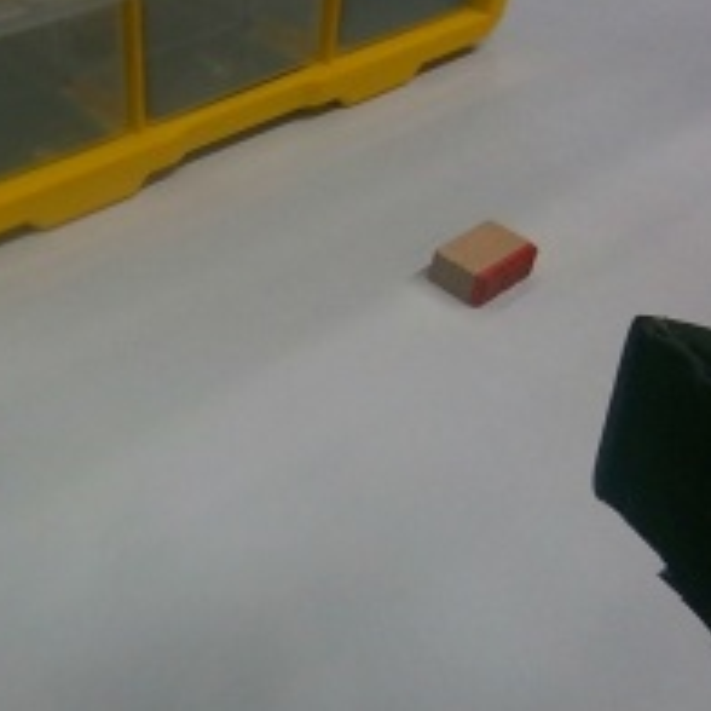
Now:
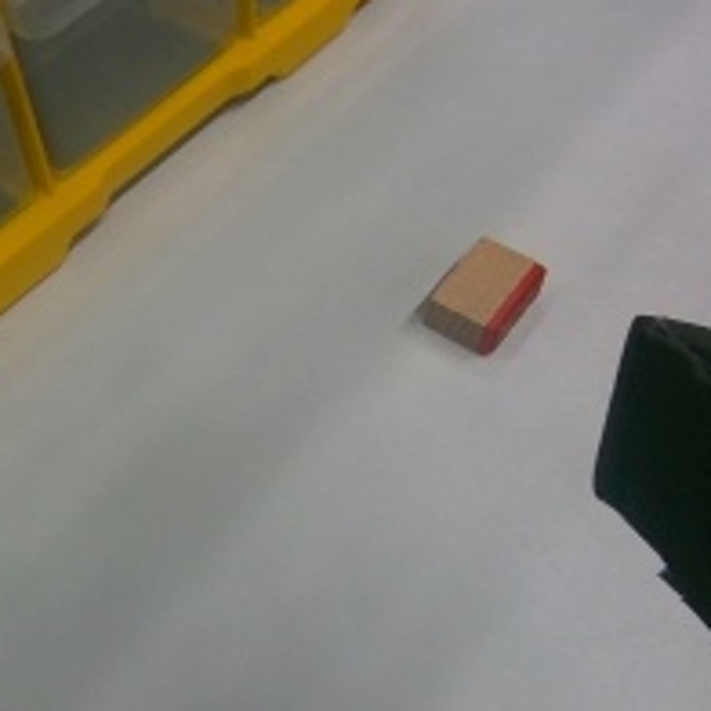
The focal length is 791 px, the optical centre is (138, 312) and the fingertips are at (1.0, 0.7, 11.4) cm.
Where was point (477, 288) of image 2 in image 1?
[476, 249]
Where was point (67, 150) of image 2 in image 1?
[159, 103]
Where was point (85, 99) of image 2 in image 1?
[182, 64]
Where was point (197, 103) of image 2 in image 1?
[273, 100]
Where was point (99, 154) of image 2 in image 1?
[184, 115]
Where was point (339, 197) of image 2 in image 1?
[375, 188]
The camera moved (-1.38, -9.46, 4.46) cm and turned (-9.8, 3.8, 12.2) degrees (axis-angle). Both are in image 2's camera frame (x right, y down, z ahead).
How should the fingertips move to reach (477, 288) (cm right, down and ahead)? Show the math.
Same point in image 1: (476, 249)
Lens distortion: small
Corrected for the turn = (476, 249) rotated by (9.8, -3.8, -12.2) degrees = (391, 48)
Parallax in y = 48 - 288 = -240 px
Pixels from centre = 48 - 312 = -264 px
Depth = (focal length * move down - pixels from centre * move ahead) / parallax = (791 * (-9.46) - (-264) * 4.46) / (-240) = (-7482.86 - (-1177.44)) / (-240) = -6305.42 / (-240) = 26.3 cm
Right of the camera = (x - centre x) * depth / focal length = (477 - 138) * 26.3 / 791 = 11.3 cm
Down from the camera = (y - centre y) * depth / focal length = (288 - 312) * 26.3 / 791 = -0.8 cm
Offset = (right, down, depth) - fingertips = (11.3, -0.8, 26.3) - (1.0, 0.7, 11.4) = (10.3, -1.5, 14.9) cm
Between the fingers? no
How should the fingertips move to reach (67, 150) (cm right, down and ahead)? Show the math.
Same point in image 1: (159, 103)
Lens distortion: small
Corrected for the turn = (159, 103) rotated by (9.8, -3.8, -12.2) degrees = (44, -44)
Parallax in y = -44 - 150 = -194 px
Pixels from centre = -44 - 312 = -356 px
Depth = (focal length * move down - pixels from centre * move ahead) / parallax = (791 * (-9.46) - (-356) * 4.46) / (-194) = (-7482.86 - (-1587.76)) / (-194) = -5895.1 / (-194) = 30.4 cm
Right of the camera = (x - centre x) * depth / focal length = (67 - 138) * 30.4 / 791 = -2.7 cm
Down from the camera = (y - centre y) * depth / focal length = (150 - 312) * 30.4 / 791 = -6.2 cm
Offset = (right, down, depth) - fingertips = (-2.7, -6.2, 30.4) - (1.0, 0.7, 11.4) = (-3.7, -6.9, 19.0) cm
Between the fingers? no
